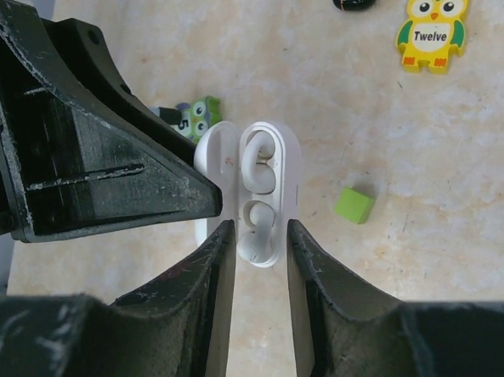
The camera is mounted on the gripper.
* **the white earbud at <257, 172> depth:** 6.2 in
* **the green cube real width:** 1.1 in
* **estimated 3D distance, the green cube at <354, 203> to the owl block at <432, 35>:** 6.1 in
